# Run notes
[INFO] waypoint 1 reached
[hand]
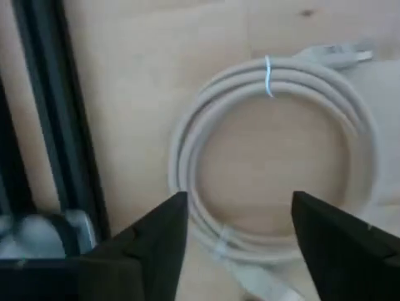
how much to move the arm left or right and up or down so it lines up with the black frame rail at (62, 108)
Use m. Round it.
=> Slide 0.10 m to the left and 0.03 m up.
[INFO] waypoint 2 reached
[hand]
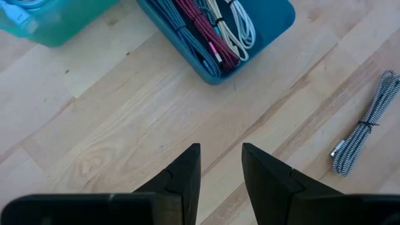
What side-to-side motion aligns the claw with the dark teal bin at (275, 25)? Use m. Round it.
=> 0.08 m to the right.
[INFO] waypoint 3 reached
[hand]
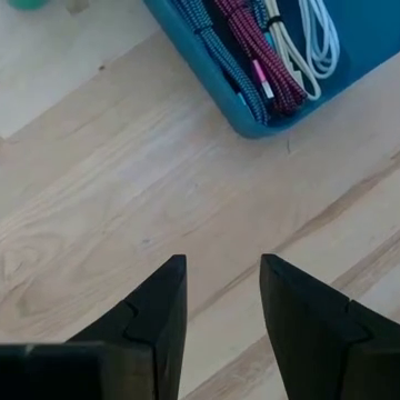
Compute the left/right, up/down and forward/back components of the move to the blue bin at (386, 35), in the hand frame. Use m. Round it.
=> The blue bin at (386, 35) is 0.12 m to the right, 0.08 m up and 0.17 m forward.
